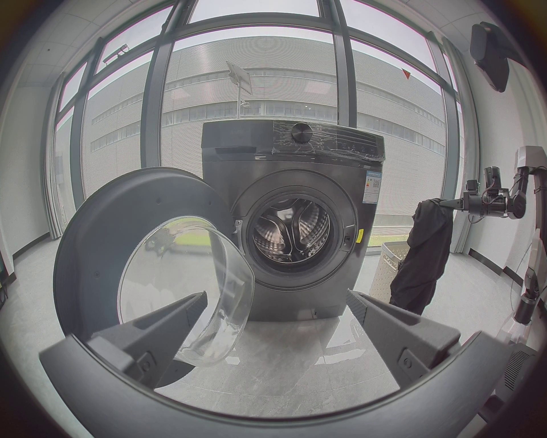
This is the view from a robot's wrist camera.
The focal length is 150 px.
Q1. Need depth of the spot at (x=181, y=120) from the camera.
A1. about 90.3 cm

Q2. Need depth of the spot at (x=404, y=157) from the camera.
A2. about 99.3 cm

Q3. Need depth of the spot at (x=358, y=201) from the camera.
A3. about 45.2 cm

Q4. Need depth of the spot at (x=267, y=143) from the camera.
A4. about 38.7 cm

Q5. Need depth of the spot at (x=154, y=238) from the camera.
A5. about 18.4 cm

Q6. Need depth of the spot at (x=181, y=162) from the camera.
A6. about 100.0 cm

